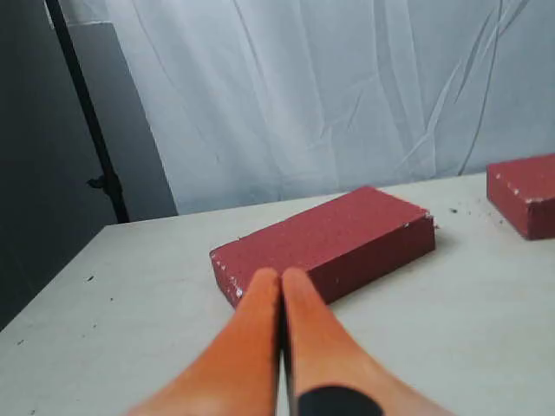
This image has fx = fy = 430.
Q1. What distance separates point column 424, row 340 from point column 460, row 92?
a. 0.10 m b. 0.42 m c. 0.20 m d. 0.88 m
A1. b. 0.42 m

Q2. Which of these two is further from the camera: point column 146, row 89, point column 424, row 340?
a. point column 424, row 340 b. point column 146, row 89
A2. b. point column 146, row 89

Q3. Where along the depth axis is point column 460, row 92, counting from the camera?
a. 0.30 m b. 0.66 m
A3. b. 0.66 m

Q4. What's the distance to point column 356, row 48 from the camera position?
a. 0.32 m b. 1.32 m c. 0.65 m d. 0.15 m
A4. c. 0.65 m

Q5. Need the closer of point column 476, row 341 and point column 65, row 138 to the camera.
a. point column 65, row 138 b. point column 476, row 341
A5. b. point column 476, row 341

